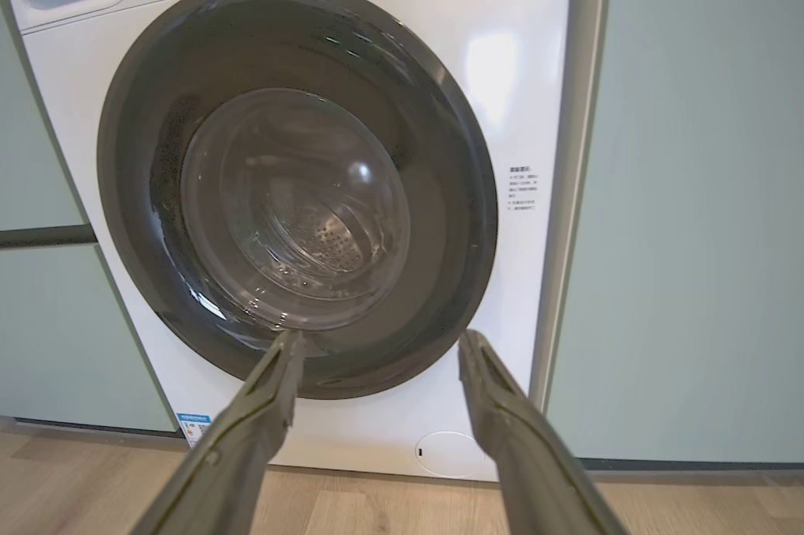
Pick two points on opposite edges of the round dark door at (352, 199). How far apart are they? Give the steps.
Physical span ≈ 47.9 cm
Endpoints: (102, 199), (495, 199)
Span in pixels = 495 - 102 = 393 px
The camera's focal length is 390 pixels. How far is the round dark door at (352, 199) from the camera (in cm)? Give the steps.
Depth = focal length · physical span / span in pixels = 390 · 47.9 / 393 = 47.5 cm
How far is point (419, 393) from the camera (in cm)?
57.7
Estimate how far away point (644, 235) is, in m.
0.452
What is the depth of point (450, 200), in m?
0.422
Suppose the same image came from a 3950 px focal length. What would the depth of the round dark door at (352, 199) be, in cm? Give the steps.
Depth = focal length · physical span / span in pixels = 3950 · 47.9 / 393 = 481.4 cm
